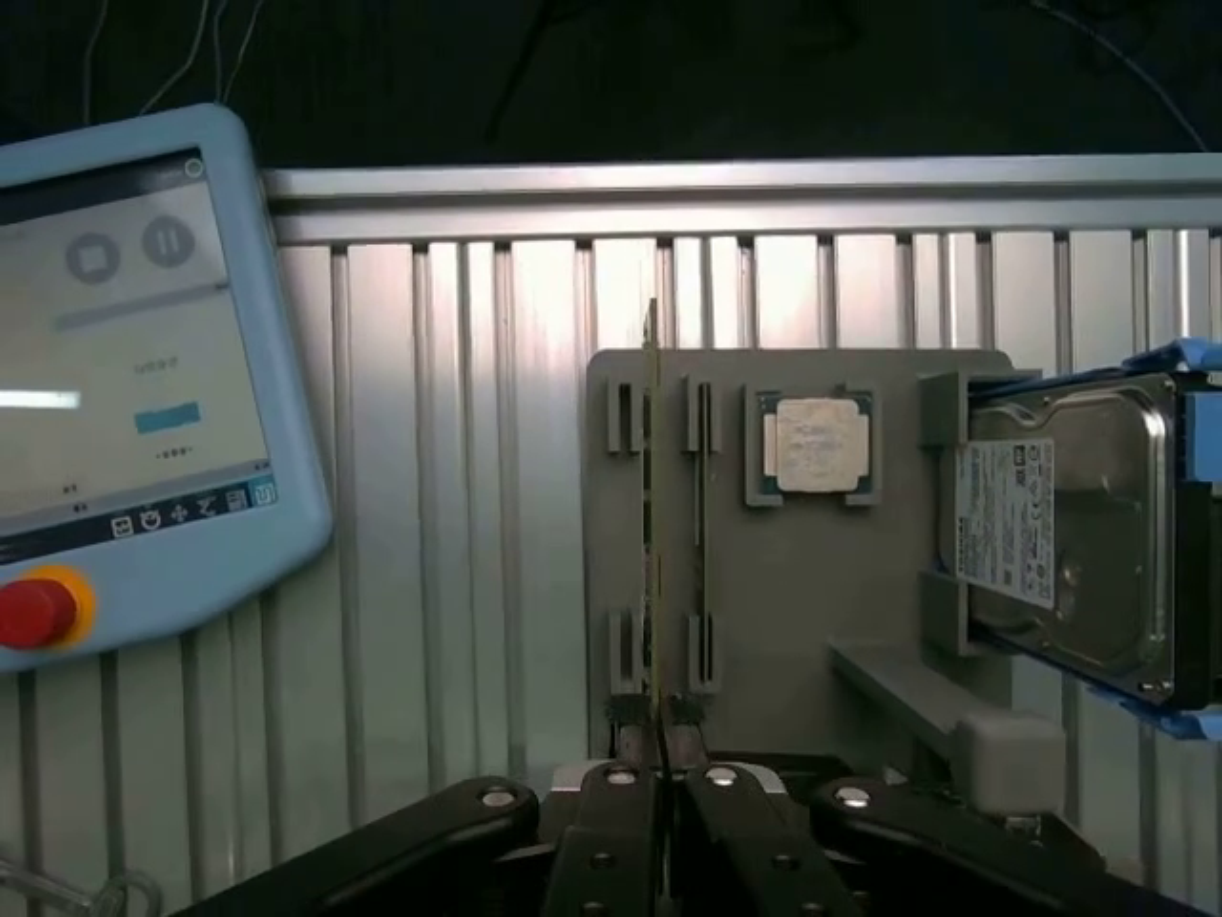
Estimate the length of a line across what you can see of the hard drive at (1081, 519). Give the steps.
Actual size: about 10.4 cm
Endpoints: (1081, 377), (1081, 677)
Apparent size = 677 - 377 = 300 px
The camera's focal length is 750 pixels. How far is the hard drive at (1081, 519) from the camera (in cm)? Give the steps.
Depth = focal length * actual size / apparent size = 750 * 10.4 / 300 = 26.0 cm
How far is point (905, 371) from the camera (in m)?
0.364
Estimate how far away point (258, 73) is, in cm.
118.0
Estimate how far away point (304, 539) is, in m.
0.329
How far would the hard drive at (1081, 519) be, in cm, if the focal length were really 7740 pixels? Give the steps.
Depth = focal length * actual size / apparent size = 7740 * 10.4 / 300 = 268.3 cm
